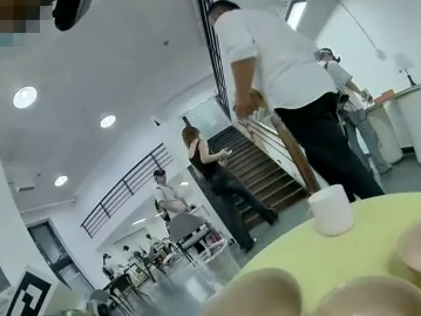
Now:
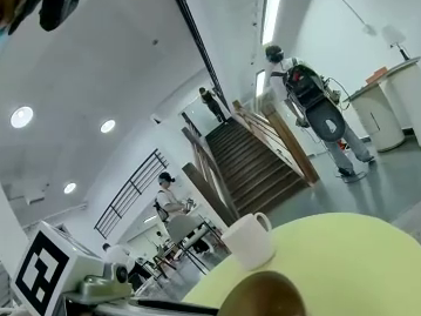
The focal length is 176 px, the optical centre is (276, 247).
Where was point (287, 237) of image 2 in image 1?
[359, 212]
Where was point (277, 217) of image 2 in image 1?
[277, 224]
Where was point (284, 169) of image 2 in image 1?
[285, 179]
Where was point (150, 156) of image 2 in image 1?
[146, 157]
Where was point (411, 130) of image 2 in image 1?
[410, 149]
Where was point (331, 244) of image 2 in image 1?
[413, 209]
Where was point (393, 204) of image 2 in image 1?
hidden
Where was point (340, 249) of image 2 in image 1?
out of view
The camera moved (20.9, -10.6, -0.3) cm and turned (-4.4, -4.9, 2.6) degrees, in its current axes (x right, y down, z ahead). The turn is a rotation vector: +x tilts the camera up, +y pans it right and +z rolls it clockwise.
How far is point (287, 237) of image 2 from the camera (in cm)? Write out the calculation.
Match in image 1: (359, 212)
Lens distortion: too large to triangulate
Depth ≈ 38.1 cm
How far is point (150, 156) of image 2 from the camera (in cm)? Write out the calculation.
Match in image 1: (146, 157)
Lens distortion: too large to triangulate
Depth ≈ 488.2 cm
